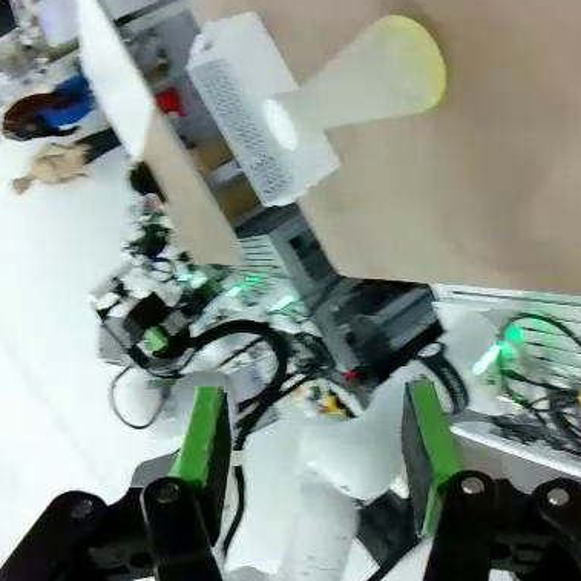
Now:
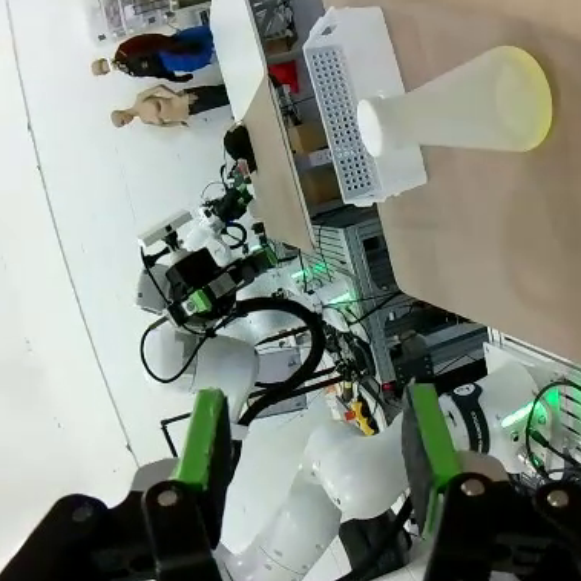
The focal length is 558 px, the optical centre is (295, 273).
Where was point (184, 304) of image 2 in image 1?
[141, 345]
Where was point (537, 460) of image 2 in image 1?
[518, 396]
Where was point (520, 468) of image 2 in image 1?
[504, 409]
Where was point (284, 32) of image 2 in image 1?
[157, 62]
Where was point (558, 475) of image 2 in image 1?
[543, 404]
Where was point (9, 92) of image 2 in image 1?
out of view
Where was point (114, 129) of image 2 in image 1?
[16, 198]
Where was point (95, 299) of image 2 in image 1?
[45, 370]
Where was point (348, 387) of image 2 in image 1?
[315, 385]
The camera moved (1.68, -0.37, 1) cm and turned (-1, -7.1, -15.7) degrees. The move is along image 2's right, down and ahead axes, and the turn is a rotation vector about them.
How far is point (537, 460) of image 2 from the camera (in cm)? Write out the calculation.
In image 1: (518, 396)
Lens distortion: too large to triangulate
Depth: about 81.4 cm
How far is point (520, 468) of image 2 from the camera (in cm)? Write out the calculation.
In image 1: (504, 409)
Lens distortion: too large to triangulate
Depth: about 84.1 cm
